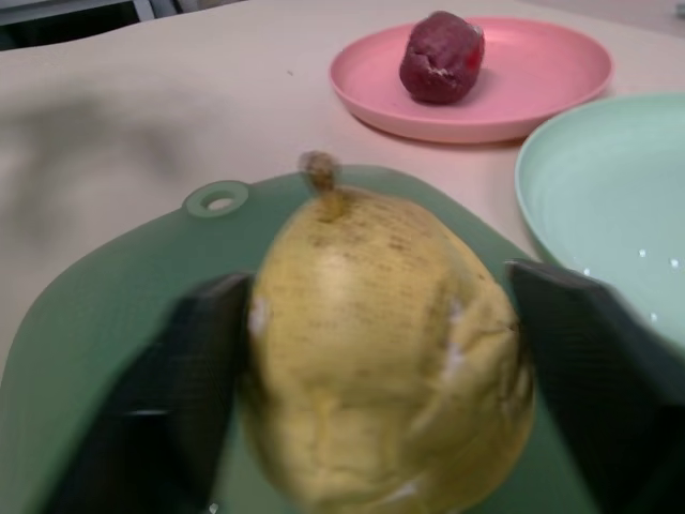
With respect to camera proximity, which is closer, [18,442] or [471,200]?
[18,442]

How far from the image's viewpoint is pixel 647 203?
204 mm

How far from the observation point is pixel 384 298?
0.233 feet

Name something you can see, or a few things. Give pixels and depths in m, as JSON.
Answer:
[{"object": "yellow fruit", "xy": [385, 343], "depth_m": 0.069}]

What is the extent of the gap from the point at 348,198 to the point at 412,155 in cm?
18.6

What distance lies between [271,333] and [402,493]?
34 mm

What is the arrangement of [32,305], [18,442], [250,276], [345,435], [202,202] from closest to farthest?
[345,435] → [250,276] → [18,442] → [32,305] → [202,202]

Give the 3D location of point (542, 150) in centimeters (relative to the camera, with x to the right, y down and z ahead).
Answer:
(11.0, -5.8, 22.8)

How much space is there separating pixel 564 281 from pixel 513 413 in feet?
0.09

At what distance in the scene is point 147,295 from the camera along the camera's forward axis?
0.616 ft

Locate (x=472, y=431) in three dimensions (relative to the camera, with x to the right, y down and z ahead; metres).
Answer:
(0.023, 0.030, 0.072)

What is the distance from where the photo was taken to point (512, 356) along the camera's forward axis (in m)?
0.08

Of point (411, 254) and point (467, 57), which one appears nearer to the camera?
point (411, 254)

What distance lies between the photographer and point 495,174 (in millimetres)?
237

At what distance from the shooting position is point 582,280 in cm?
7.9

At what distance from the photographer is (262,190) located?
24.1 cm

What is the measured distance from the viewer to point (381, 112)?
0.27 meters

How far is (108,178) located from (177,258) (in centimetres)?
11.5
